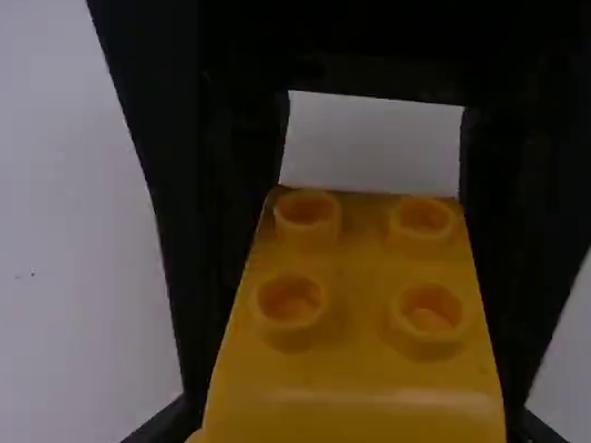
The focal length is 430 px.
How much should the hand move in the plane normal to the approach direction to point right at the yellow top block? Report lengths in cm. Answer in a sentence.
Answer: Getting the TCP in line with the yellow top block takes 0.1 centimetres right and 3.7 centimetres up.
